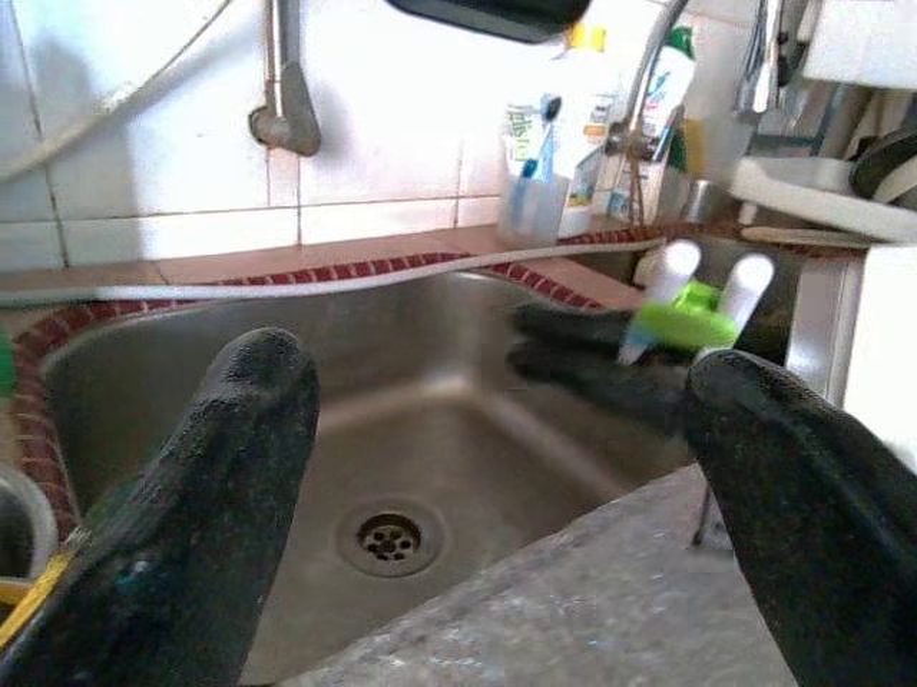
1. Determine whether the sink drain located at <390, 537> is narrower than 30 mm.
No.
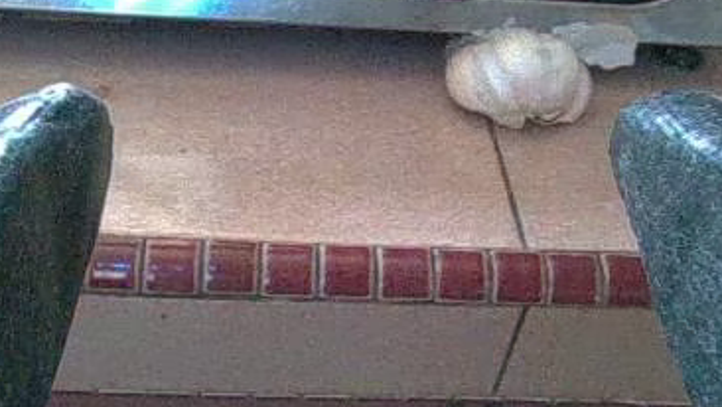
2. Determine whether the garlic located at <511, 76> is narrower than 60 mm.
Yes.
